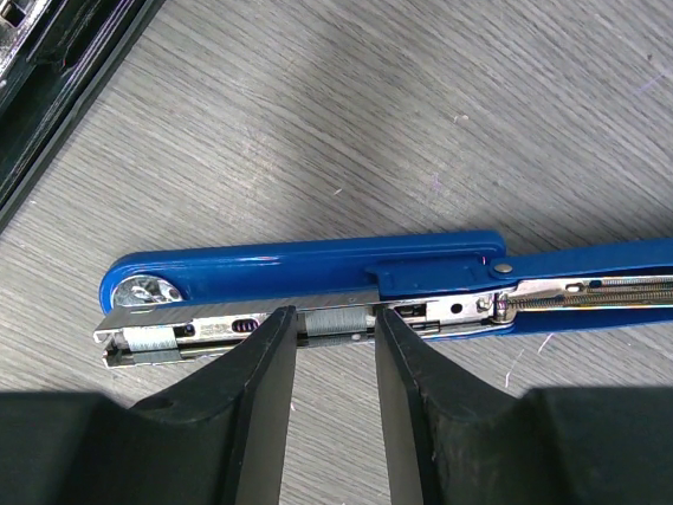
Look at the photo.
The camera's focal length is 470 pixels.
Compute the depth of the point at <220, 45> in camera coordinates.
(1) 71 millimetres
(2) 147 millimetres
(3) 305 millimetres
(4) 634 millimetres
2
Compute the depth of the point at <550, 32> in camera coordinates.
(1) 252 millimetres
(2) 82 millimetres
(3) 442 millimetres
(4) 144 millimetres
4
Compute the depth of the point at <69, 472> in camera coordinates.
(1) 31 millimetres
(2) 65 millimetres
1
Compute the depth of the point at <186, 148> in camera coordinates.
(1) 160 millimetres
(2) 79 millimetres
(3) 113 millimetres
1
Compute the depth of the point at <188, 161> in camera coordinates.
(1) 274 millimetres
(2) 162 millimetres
2
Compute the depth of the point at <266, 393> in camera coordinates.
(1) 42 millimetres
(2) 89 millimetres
2
